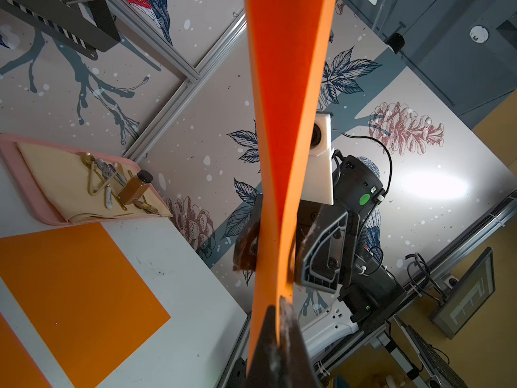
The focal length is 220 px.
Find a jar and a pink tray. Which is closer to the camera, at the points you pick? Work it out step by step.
Jar: at (137, 185), depth ≈ 65.9 cm
Pink tray: at (47, 213), depth ≈ 47.4 cm
Depths: 47.4 < 65.9
Answer: pink tray
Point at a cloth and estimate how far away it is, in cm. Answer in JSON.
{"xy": [60, 173], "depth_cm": 56.5}
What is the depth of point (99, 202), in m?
0.600
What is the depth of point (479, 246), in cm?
71.3
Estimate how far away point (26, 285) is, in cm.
37.0
